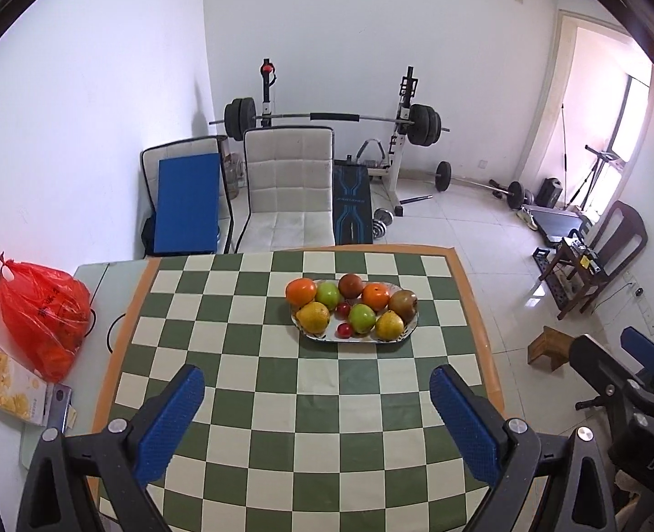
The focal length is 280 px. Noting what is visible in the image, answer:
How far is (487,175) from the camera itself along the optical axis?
2.504 m

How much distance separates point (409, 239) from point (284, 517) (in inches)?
72.21

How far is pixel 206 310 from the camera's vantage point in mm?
600

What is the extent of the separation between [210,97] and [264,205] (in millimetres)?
1363

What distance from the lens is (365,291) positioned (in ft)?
1.972

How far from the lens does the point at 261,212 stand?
4.411 ft

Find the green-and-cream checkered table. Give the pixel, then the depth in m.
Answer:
[268,413], 0.455 m

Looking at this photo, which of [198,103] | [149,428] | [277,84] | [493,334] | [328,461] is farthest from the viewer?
[277,84]

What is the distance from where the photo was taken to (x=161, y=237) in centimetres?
107.1

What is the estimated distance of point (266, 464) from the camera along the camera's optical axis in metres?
0.387

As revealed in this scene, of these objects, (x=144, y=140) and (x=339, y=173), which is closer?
(x=144, y=140)

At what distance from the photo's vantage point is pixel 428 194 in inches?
93.84

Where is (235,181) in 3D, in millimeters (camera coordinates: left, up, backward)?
(766, 725, -2219)

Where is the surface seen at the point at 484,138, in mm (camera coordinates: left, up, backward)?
(-1532, 1258, -2192)

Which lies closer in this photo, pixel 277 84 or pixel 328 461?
pixel 328 461

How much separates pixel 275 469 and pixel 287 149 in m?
1.172

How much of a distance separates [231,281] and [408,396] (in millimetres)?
484

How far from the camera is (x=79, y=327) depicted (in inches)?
18.94
